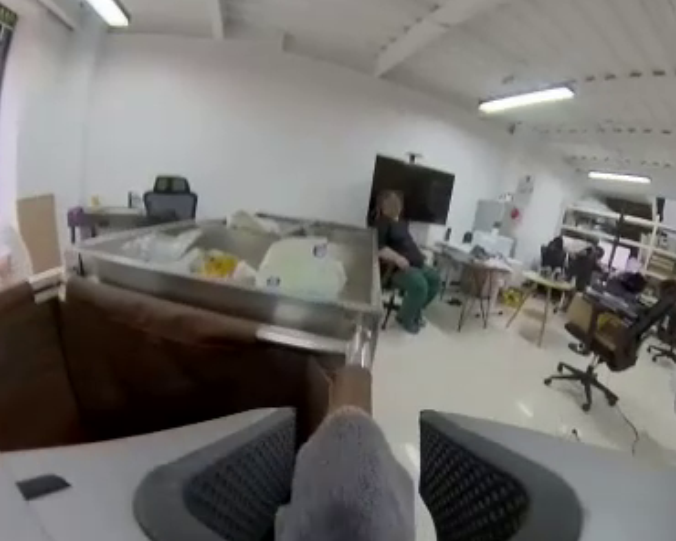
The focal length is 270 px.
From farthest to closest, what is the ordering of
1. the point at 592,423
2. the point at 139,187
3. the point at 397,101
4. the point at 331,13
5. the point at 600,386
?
the point at 397,101 → the point at 139,187 → the point at 331,13 → the point at 600,386 → the point at 592,423

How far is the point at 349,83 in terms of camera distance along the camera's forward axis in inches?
117.98

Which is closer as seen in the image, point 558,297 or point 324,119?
point 324,119

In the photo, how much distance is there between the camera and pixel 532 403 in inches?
70.89

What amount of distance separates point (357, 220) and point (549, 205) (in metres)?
4.291

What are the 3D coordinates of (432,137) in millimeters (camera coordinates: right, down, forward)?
(1313, -1891, 3542)

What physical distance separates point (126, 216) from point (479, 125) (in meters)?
4.881

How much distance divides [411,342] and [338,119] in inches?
106.48

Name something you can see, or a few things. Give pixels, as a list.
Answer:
- grey cloth (335, 532)

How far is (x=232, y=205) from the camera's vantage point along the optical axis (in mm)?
3079

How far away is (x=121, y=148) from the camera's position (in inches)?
97.10

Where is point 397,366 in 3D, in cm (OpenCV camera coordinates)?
(49.0, 80.7, 219.9)

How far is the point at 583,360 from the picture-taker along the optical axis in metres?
2.354

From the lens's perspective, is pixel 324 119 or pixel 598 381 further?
pixel 324 119

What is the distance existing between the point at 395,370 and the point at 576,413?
159.9 centimetres

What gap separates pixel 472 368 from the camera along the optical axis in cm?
224.4

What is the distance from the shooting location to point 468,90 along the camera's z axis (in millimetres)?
3120

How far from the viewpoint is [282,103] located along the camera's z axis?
9.382ft
